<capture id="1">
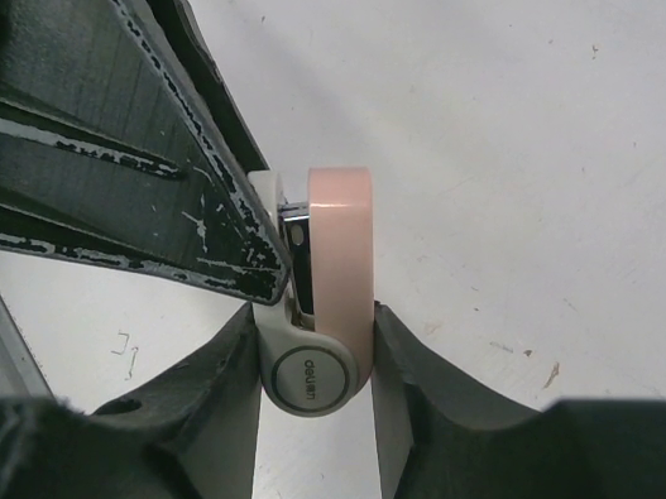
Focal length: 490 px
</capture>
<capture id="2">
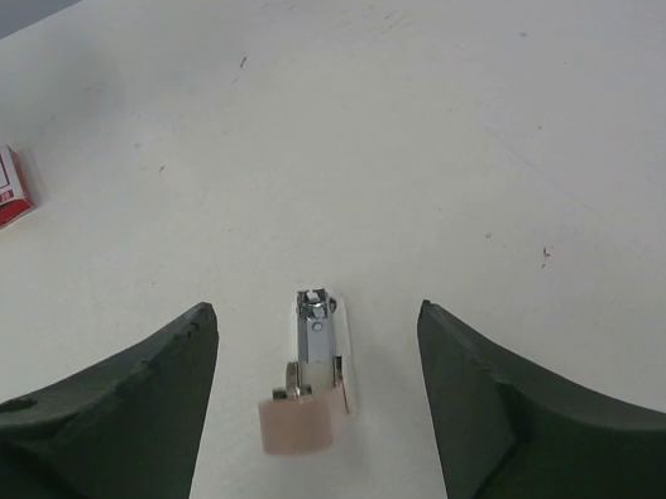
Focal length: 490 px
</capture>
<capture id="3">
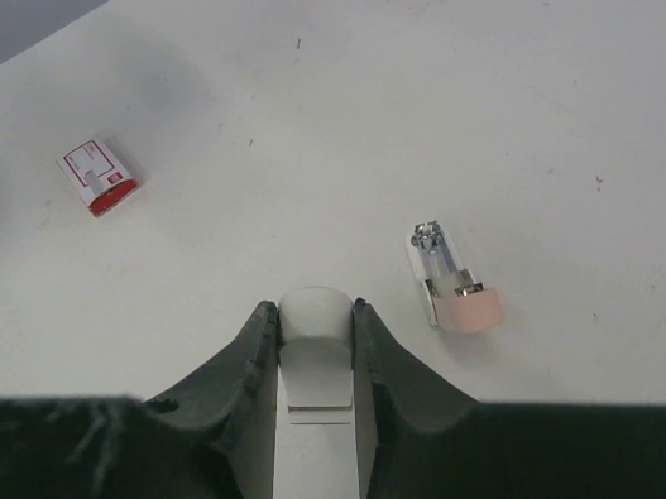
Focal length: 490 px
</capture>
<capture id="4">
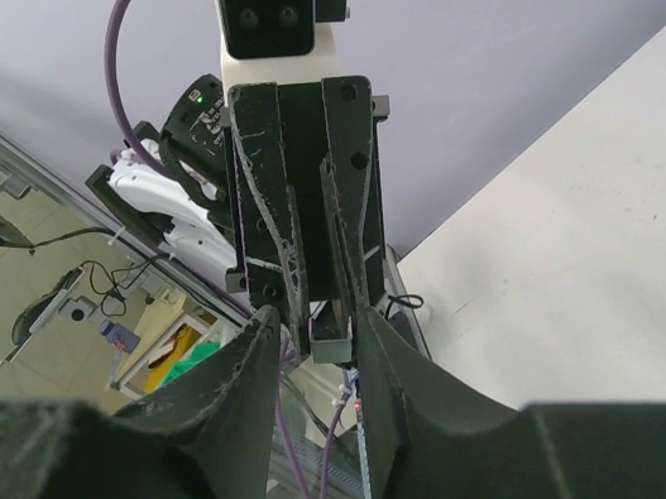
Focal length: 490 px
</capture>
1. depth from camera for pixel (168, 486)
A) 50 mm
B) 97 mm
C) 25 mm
A
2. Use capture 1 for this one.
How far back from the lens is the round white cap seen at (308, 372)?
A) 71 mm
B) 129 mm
B
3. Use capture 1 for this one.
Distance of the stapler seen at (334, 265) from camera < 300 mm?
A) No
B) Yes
B
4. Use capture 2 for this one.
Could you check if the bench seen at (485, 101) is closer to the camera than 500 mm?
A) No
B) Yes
B
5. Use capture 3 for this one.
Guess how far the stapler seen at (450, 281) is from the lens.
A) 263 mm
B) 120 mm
A
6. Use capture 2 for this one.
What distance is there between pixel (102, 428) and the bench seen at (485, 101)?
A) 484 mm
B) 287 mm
B
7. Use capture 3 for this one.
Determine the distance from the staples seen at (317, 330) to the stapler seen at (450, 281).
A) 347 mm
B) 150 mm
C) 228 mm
B
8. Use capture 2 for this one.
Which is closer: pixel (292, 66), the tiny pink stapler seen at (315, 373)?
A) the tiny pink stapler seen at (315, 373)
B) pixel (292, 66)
A
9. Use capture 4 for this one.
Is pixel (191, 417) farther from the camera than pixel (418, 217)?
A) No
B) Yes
A
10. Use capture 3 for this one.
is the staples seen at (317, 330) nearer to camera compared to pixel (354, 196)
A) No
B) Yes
B
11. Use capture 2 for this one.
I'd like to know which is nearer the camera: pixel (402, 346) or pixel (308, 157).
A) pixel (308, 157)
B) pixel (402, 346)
B
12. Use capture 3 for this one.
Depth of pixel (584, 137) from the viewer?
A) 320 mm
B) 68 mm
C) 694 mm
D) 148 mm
A
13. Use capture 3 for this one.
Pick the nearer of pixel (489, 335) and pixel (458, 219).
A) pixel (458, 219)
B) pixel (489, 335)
B
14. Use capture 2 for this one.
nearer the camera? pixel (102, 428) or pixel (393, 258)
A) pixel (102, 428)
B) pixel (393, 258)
A
